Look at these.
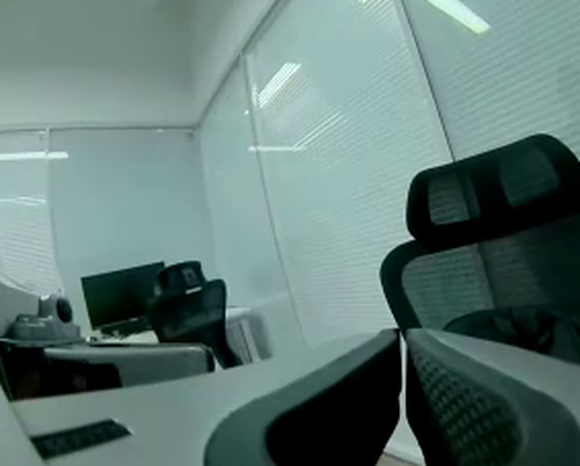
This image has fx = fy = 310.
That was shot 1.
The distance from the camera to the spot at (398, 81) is 0.92m.
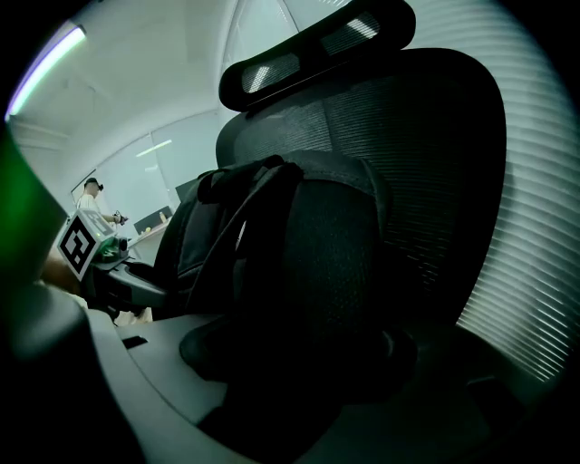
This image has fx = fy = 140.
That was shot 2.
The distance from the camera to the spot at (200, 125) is 1.88m.
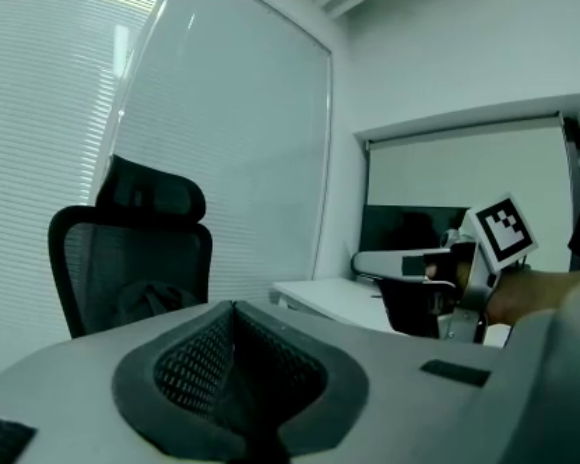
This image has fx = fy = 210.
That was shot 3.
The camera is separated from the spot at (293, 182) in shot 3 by 1.20m.
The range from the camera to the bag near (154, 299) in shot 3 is 0.39m.
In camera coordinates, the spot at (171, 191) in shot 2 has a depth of 2.04m.
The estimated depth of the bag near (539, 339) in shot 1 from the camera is 0.39m.
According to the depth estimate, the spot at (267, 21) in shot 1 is 1.68m from the camera.
